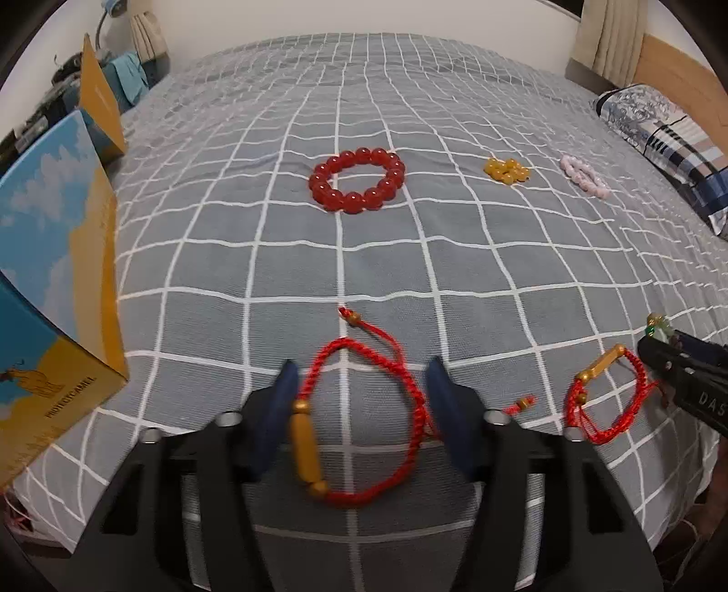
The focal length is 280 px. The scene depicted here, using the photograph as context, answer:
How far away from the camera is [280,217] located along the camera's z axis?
165 millimetres

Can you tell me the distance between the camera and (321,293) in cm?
13.8

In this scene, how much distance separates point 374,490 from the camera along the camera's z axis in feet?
0.276

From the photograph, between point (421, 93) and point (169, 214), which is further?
point (421, 93)

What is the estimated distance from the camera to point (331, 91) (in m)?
0.370

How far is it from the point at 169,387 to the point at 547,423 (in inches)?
6.75

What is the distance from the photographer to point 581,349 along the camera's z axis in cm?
11.7

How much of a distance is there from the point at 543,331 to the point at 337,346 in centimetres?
10.6

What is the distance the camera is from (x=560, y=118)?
1.423ft

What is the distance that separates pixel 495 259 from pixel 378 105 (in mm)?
286

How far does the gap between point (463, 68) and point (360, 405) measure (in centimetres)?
90.1

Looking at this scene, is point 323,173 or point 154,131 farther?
point 154,131

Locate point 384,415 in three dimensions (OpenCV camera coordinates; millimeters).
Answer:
(9, 45, 103)

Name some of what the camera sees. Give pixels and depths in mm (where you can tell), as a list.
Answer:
- gold tube bead (306, 446): 89 mm
- red bead bracelet (357, 180)
- yellow bead bracelet (506, 170)

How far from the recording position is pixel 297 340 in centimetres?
12.2

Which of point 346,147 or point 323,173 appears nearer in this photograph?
point 323,173

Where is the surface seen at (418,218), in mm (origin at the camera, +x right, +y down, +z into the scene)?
(35, -50, 168)

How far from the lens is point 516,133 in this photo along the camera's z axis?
281mm
